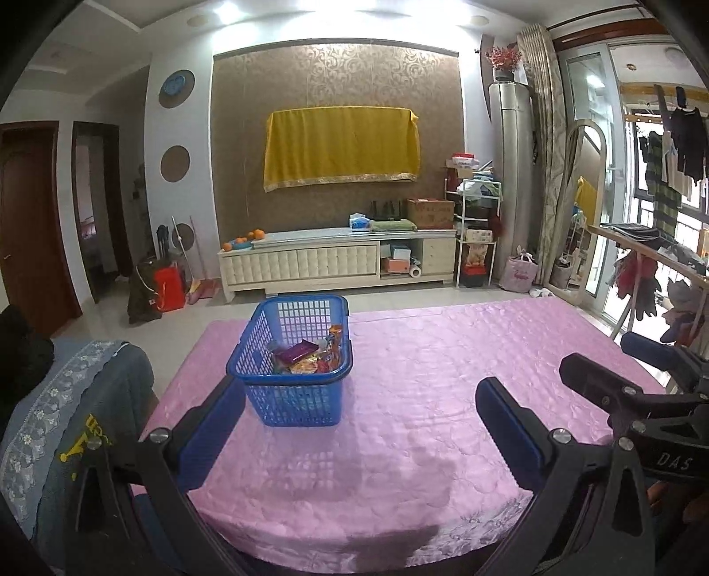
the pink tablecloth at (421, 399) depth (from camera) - 42.6 centimeters.
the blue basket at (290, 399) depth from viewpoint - 33.6 centimeters.
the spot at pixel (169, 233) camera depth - 169.4 centimeters.
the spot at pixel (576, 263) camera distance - 201.1 centimeters.
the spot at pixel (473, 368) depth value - 49.0 centimeters.
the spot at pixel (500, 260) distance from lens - 180.9 centimeters.
